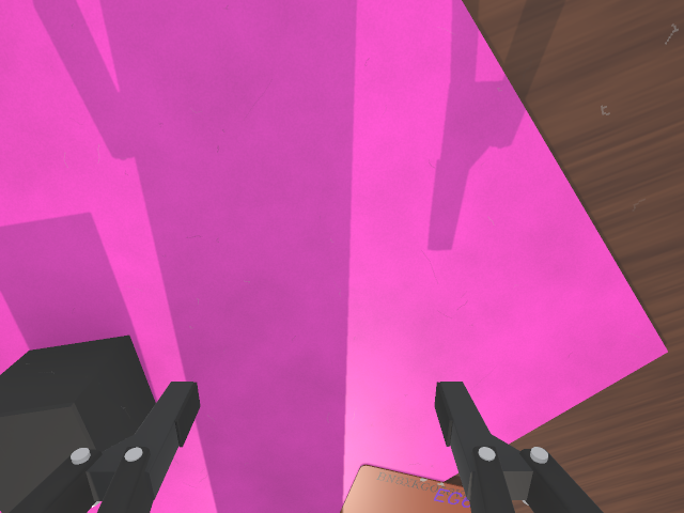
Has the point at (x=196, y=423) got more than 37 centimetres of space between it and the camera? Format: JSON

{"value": false}

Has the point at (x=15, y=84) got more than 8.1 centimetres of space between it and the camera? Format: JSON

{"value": true}

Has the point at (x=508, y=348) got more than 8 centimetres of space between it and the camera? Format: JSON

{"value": true}

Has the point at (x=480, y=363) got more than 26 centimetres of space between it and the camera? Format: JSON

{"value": false}

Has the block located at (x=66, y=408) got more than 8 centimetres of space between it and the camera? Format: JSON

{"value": true}

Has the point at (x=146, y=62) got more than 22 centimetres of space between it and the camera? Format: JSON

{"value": false}

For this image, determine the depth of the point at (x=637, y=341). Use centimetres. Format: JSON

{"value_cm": 20}

